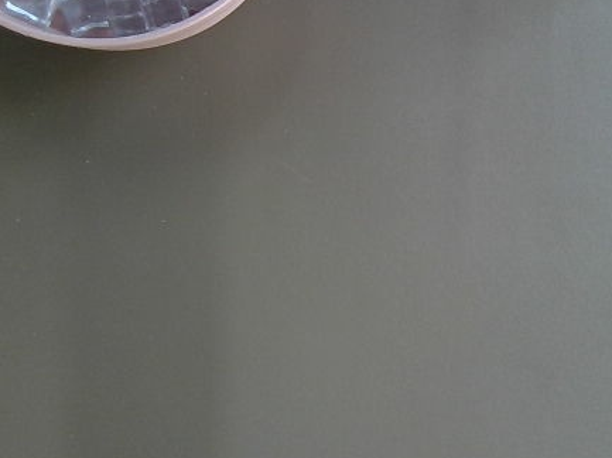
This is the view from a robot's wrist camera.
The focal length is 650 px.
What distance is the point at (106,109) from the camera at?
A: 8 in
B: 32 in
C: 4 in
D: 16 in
D: 16 in
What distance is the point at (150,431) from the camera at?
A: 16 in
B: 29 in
A: 16 in
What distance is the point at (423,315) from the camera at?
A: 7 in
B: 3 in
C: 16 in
C: 16 in
